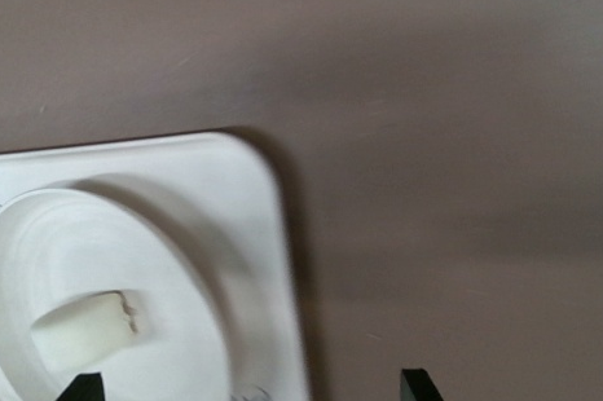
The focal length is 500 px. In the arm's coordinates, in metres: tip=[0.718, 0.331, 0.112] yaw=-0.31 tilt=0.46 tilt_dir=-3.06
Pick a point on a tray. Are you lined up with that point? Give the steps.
Tray: pixel (259, 189)
Spot straight below the gripper: (350, 257)
Offset right in the image ≈ -0.050 m
Offset up in the image ≈ 0.032 m
Image right, in the arm's axes = (cos(yaw), sin(yaw)) = (cos(-0.31), sin(-0.31)) = (0.952, -0.305)
Image up, in the arm's axes = (-sin(yaw), cos(yaw)) = (0.305, 0.952)
Move = offset right × image right + offset up × image up = -0.050 × (0.952, -0.305) + 0.032 × (0.305, 0.952) = (-0.038, 0.046) m
New position = tip + move = (0.718, 0.331) + (-0.038, 0.046) = (0.680, 0.377) m
Distance to move = √((-0.038)² + 0.046²) = 0.060 m
Lined up (within 0.02 m)? 0.060 ≥ 0.02, so no
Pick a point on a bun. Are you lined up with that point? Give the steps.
Bun: pixel (83, 331)
Spot straight below the gripper: (350, 257)
Offset right in the image ≈ -0.175 m
Offset up in the image ≈ -0.073 m
Image right, in the arm's axes = (cos(yaw), sin(yaw)) = (cos(-0.31), sin(-0.31)) = (0.952, -0.305)
Image up, in the arm's axes = (-sin(yaw), cos(yaw)) = (0.305, 0.952)
Move = offset right × image right + offset up × image up = -0.175 × (0.952, -0.305) + (-0.073) × (0.305, 0.952) = (-0.189, -0.016) m
New position = tip + move = (0.718, 0.331) + (-0.189, -0.016) = (0.529, 0.315) m
Distance to move = √((-0.189)² + (-0.016)²) = 0.190 m
Lined up (within 0.02 m)? 0.190 ≥ 0.02, so no
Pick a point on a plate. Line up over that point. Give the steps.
Plate: pixel (16, 232)
Spot straight below the gripper: (350, 257)
Offset right in the image ≈ -0.247 m
Offset up in the image ≈ -0.019 m, ignoring height (the point only appears above the landing spot because of the viewpoint)
Image right, in the arm's axes = (cos(yaw), sin(yaw)) = (cos(-0.31), sin(-0.31)) = (0.952, -0.305)
Image up, in the arm's axes = (-sin(yaw), cos(yaw)) = (0.305, 0.952)
Move = offset right × image right + offset up × image up = -0.247 × (0.952, -0.305) + (-0.019) × (0.305, 0.952) = (-0.241, 0.057) m
New position = tip + move = (0.718, 0.331) + (-0.241, 0.057) = (0.477, 0.388) m
Distance to move = √((-0.241)² + 0.057²) = 0.248 m
Already lined up (within 0.02 m)? 0.248 ≥ 0.02, so no
